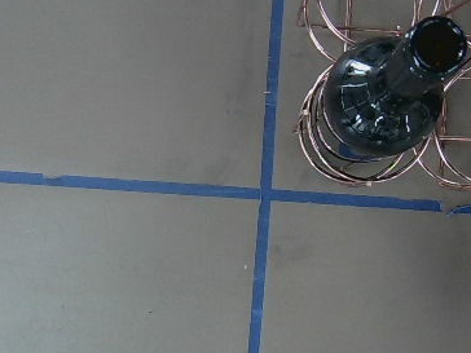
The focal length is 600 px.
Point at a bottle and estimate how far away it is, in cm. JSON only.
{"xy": [384, 85], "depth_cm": 32.5}
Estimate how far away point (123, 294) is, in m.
0.520
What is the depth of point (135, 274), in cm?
51.9
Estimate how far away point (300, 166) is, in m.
0.518
